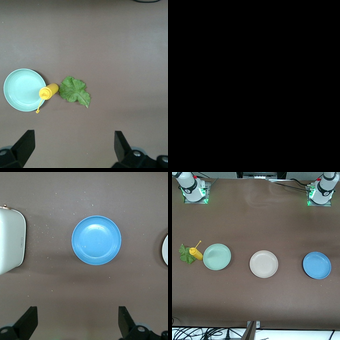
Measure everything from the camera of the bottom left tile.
depth from camera for the toaster seen at column 10, row 241
I need it in mm. Digits only.
453
depth from camera for pixel column 116, row 281
I need it in mm. Digits only.
612
depth from camera for pixel column 16, row 290
I need it in mm. Digits only.
626
